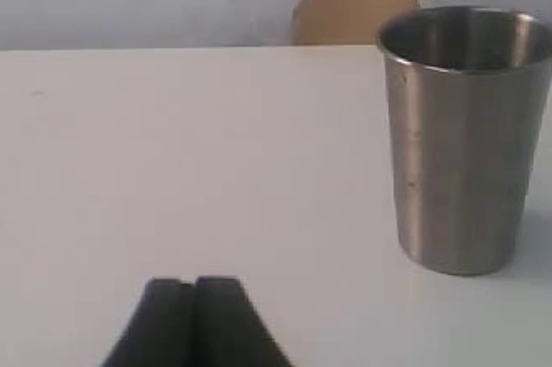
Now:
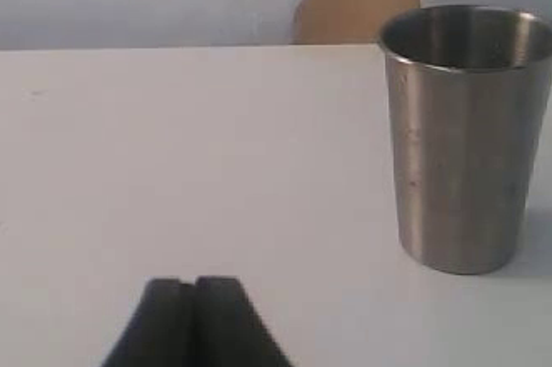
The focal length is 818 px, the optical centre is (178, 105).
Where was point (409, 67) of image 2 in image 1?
[408, 68]
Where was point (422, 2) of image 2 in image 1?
[421, 3]
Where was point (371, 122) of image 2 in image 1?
[370, 123]
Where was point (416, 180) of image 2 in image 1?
[415, 182]
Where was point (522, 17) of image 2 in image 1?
[521, 18]
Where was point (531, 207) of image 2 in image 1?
[530, 209]
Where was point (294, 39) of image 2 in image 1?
[293, 39]
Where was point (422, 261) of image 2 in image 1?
[421, 262]
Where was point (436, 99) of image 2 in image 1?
[435, 100]
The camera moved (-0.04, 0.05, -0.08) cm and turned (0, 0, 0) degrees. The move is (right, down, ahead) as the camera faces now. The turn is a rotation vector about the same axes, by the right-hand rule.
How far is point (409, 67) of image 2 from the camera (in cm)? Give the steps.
Same point in image 1: (408, 68)
Lens distortion: small
With the camera's turn undone = (408, 68) rotated by (0, 0, 0) degrees = (408, 68)
Shift in x = 408 - 409 = -1 px, too small to triangulate
Depth ~ 38.4 cm
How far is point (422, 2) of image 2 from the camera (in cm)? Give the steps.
Same point in image 1: (421, 3)
Lens distortion: small
With the camera's turn undone = (421, 3) rotated by (0, 0, 0) degrees = (421, 3)
Shift in x = 421 - 422 = -1 px, too small to triangulate
Depth ~ 74.0 cm
